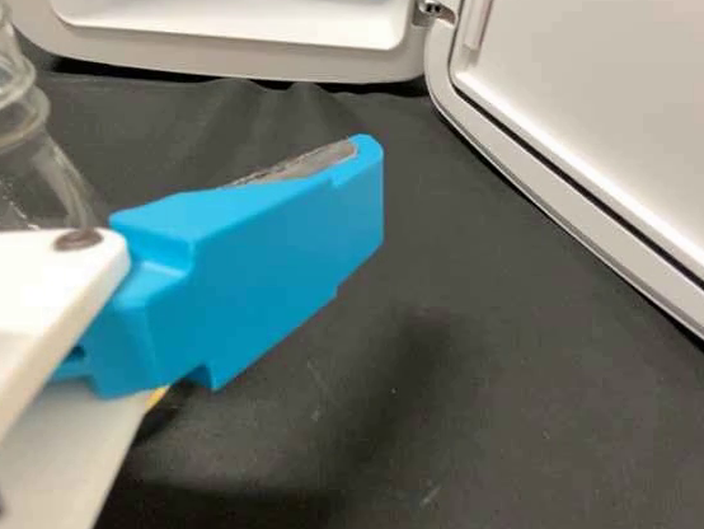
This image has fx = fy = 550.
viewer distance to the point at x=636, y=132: 23.7 cm
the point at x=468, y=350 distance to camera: 23.0 cm
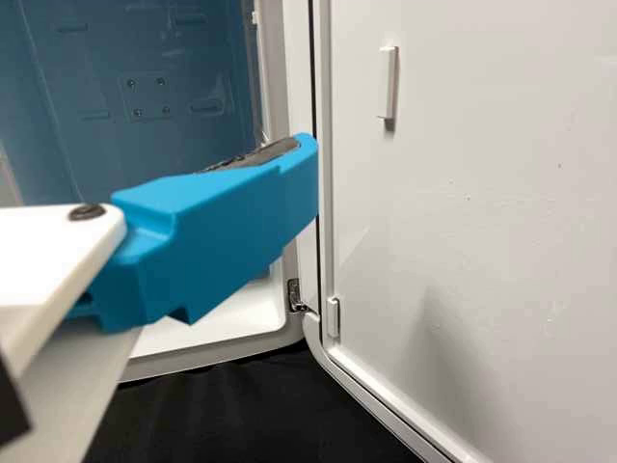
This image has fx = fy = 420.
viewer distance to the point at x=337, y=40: 23.3 cm
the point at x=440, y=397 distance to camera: 26.3 cm
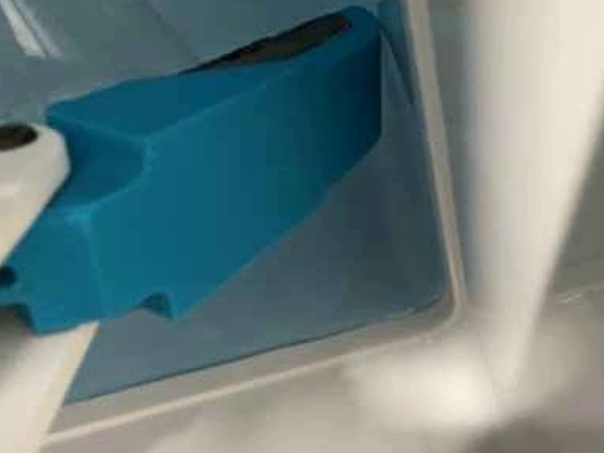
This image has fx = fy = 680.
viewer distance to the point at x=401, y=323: 16.6 cm
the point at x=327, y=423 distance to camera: 15.8 cm
